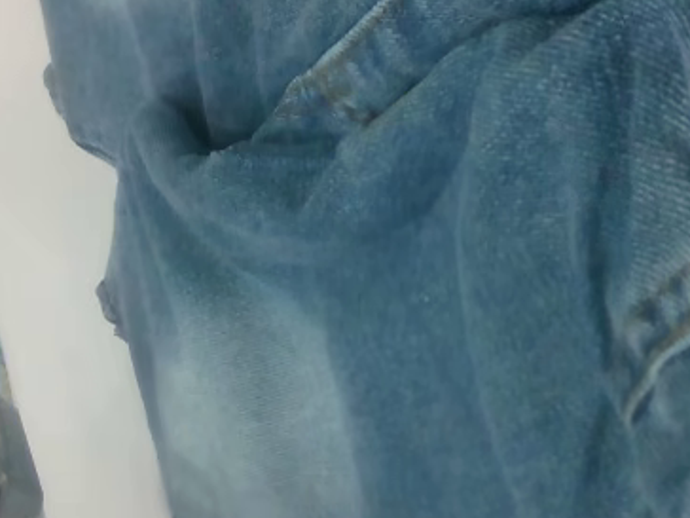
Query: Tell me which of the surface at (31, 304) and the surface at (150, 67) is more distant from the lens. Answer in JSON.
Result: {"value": "surface at (31, 304)"}
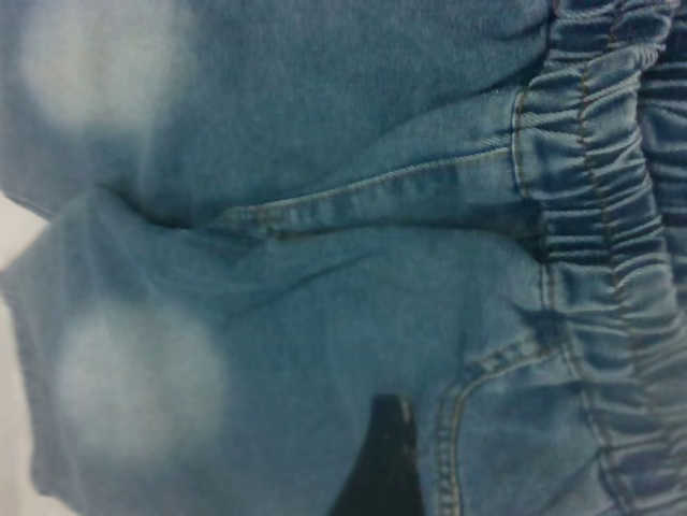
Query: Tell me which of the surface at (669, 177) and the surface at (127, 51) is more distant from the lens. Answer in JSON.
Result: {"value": "surface at (127, 51)"}
